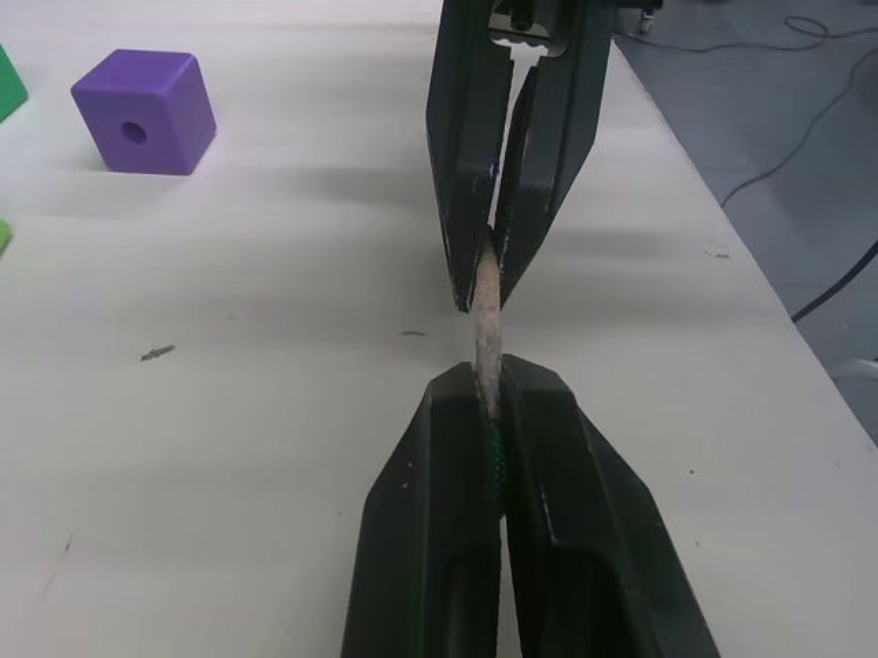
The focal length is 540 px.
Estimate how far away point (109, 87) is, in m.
0.16
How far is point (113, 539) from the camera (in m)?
0.10
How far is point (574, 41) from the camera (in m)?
0.11
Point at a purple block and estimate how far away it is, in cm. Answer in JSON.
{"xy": [144, 110], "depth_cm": 16.4}
